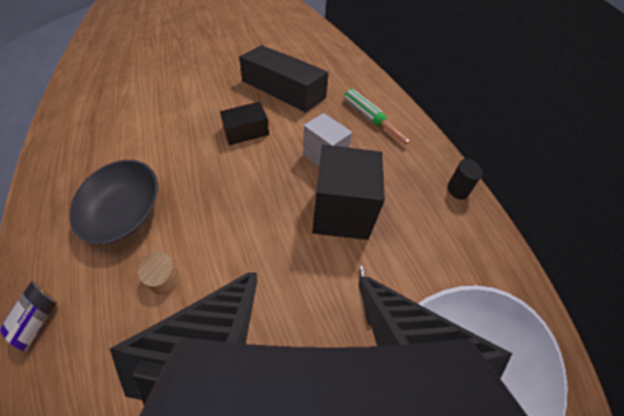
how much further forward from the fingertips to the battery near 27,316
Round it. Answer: Estimated 5 centimeters.
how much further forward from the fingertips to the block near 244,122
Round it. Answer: Estimated 23 centimeters.
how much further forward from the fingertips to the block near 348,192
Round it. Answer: Estimated 11 centimeters.
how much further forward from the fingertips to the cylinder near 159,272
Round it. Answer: Estimated 10 centimeters.
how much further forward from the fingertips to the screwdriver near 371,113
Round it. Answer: Estimated 26 centimeters.
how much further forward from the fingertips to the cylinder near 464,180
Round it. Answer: Estimated 16 centimeters.
